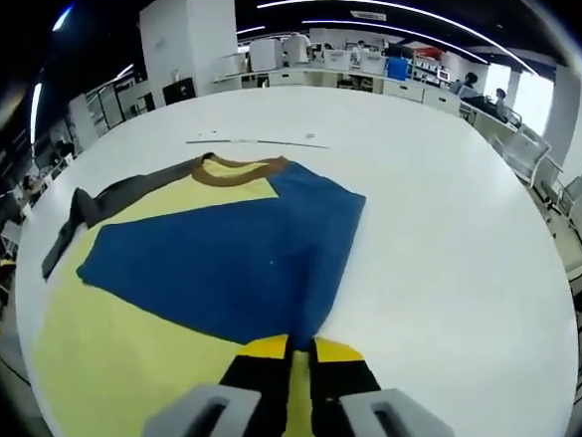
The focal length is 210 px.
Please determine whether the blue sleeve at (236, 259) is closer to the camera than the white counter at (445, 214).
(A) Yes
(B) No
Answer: A
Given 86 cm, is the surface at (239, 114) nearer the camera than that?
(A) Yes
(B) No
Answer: A
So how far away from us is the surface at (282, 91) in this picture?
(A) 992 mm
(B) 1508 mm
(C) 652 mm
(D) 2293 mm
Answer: C
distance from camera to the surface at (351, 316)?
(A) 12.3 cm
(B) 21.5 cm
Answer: A
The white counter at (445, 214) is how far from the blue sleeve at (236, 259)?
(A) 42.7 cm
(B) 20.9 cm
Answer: B
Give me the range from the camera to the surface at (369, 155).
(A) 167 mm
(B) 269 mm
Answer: B
